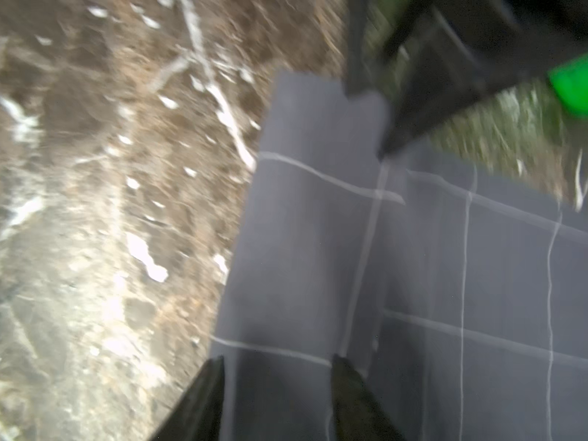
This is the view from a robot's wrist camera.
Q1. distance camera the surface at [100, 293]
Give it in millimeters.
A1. I'd say 128 mm.

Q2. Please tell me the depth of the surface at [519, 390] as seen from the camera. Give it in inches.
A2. 7.4 in or so.

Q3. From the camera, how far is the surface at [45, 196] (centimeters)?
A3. The surface at [45, 196] sits about 12.8 cm away.

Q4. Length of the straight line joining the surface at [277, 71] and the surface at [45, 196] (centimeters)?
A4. 16.4 cm or so.

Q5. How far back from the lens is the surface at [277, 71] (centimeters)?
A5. Approximately 18.2 cm.

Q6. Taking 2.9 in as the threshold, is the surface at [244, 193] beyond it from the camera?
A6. yes

